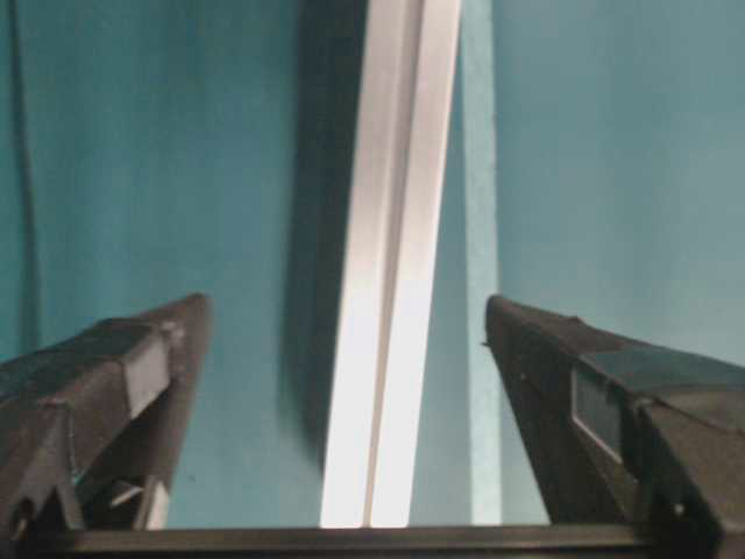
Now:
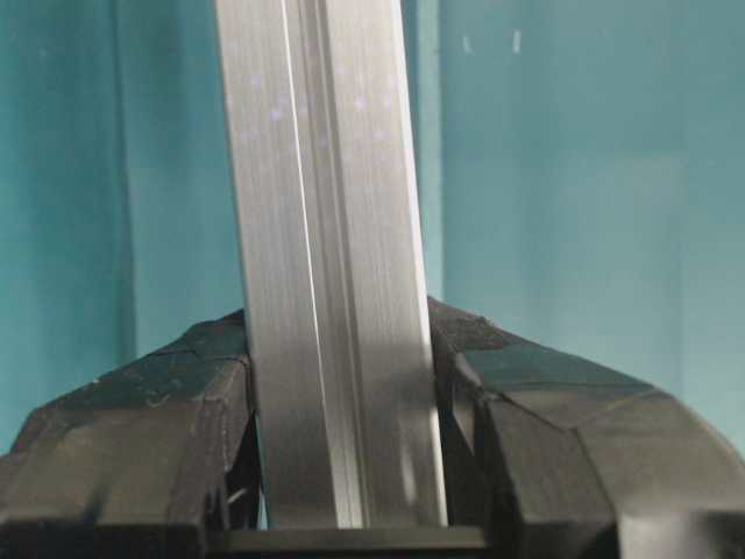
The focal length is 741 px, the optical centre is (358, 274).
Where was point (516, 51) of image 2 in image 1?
out of view
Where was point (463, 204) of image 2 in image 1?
[544, 157]
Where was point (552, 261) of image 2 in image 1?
[679, 246]
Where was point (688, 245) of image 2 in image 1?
out of view
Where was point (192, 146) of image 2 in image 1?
[127, 65]
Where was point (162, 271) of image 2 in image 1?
[82, 258]
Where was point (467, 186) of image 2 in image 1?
[550, 130]
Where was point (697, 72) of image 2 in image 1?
out of view
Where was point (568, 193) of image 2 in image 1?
[707, 142]
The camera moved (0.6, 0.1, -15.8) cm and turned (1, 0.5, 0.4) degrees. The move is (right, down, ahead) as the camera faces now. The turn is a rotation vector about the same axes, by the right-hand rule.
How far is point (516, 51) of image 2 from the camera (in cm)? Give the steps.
Same point in image 1: out of view, so can't triangulate
Depth ~ 44.3 cm
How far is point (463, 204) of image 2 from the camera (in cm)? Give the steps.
Same point in image 1: (544, 157)
Lens distortion: small
Without the rotation = (544, 157) rotated by (-1, -0.5, -0.4) degrees = (536, 169)
Parallax in x = 536 - 463 = 73 px
Pixels from centre = 536 - 358 = 178 px
Depth = (focal length * move right - pixels from centre * move ahead) / parallax = (741 * 0.6 - 178 * (-15.8)) / 73 = (444.6 - (-2812.4)) / 73 = 3257 / 73 = 44.6 cm
